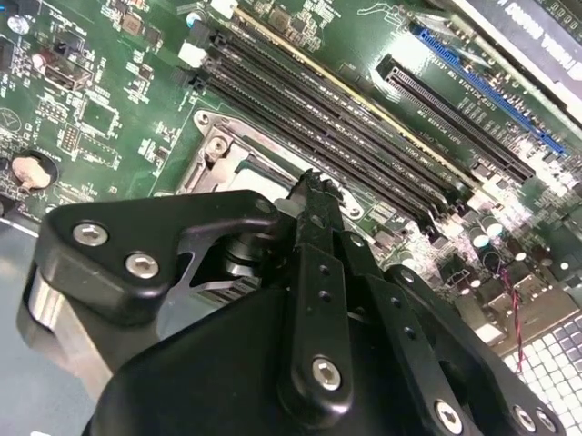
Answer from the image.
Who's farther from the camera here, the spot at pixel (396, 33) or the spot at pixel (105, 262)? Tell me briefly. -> That's the spot at pixel (396, 33).
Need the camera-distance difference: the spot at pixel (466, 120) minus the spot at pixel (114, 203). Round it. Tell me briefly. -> Something like 3 inches.
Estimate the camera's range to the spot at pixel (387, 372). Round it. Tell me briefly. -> I'd say 3 inches.
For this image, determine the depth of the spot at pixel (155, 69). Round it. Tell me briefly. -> It's about 6 inches away.
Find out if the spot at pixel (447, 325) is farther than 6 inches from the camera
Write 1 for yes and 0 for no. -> 0
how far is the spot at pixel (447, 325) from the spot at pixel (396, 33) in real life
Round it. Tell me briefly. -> About 5 inches apart.
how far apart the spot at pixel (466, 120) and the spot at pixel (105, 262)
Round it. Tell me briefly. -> I'd say 6 inches.
